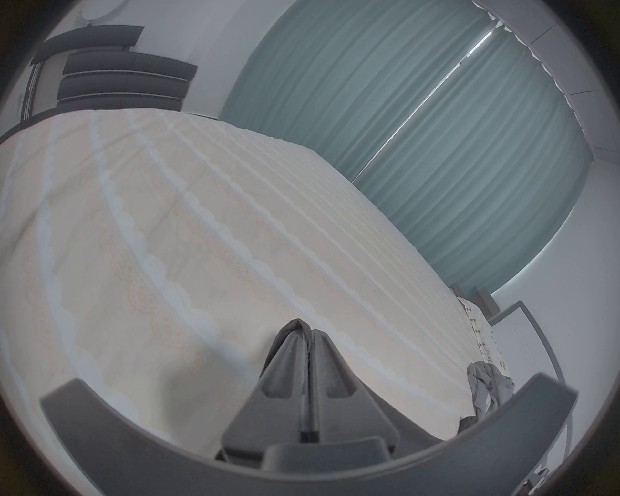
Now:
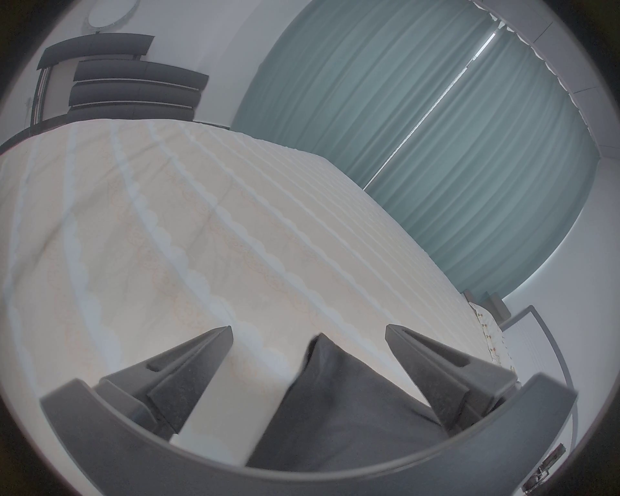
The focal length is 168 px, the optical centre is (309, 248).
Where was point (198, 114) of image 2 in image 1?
[185, 105]
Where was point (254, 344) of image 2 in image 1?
[209, 334]
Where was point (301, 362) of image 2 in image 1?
[266, 355]
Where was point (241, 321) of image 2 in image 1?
[196, 309]
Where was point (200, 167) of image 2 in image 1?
[174, 154]
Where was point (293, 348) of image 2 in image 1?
[253, 341]
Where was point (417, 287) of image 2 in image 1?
[402, 279]
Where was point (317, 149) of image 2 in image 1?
[307, 140]
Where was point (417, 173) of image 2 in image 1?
[407, 166]
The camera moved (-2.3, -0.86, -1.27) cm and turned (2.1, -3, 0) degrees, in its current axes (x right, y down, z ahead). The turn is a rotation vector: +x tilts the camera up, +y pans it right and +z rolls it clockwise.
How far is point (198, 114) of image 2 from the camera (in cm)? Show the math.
Same point in image 1: (185, 105)
Lens distortion: too large to triangulate
Depth ≈ 129.3 cm
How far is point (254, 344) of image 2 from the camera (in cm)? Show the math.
Same point in image 1: (209, 334)
Lens distortion: too large to triangulate
Depth ≈ 11.2 cm
